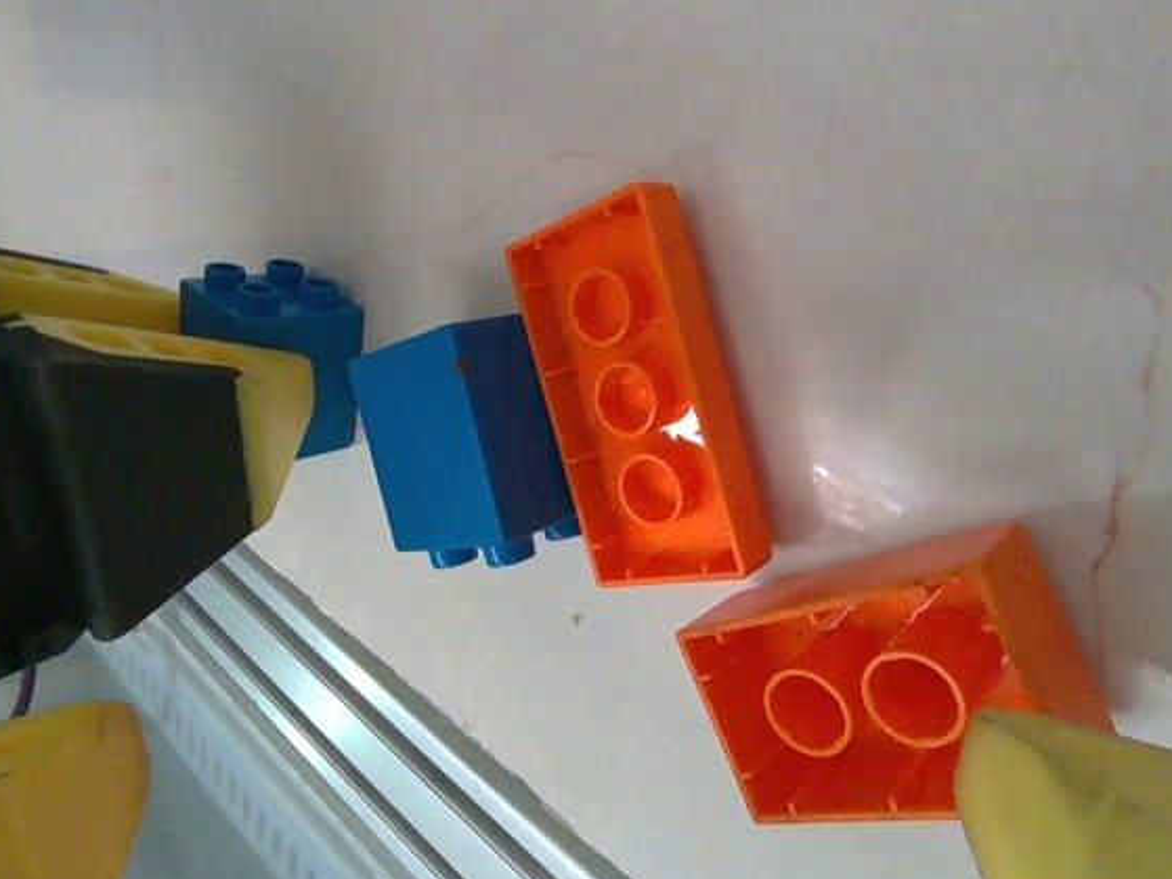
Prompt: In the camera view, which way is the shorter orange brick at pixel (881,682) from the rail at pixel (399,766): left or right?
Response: Right.

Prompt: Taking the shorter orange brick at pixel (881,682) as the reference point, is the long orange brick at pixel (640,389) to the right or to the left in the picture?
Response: Left.

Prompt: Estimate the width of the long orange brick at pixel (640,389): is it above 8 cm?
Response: Nope.

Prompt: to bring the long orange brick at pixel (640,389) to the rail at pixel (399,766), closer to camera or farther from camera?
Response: Farther.

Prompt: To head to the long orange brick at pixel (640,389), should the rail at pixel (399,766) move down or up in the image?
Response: Up.

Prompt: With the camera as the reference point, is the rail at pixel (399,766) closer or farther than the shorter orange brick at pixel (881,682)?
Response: Farther.

